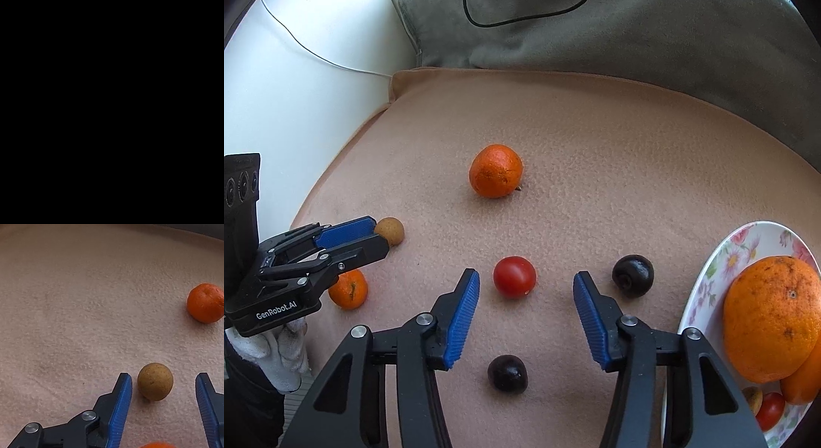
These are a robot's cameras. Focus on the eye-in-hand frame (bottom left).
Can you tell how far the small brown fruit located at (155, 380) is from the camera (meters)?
Roughly 0.119 m.
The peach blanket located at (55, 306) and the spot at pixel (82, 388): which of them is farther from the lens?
That would be the peach blanket located at (55, 306).
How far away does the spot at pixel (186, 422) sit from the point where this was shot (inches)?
The depth is 4.8 in.
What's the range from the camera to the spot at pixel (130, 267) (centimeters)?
About 21.6 cm.
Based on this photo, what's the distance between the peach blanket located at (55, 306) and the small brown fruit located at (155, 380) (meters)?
roughly 0.109 m
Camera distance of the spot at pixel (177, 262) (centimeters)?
Its depth is about 23.4 cm.
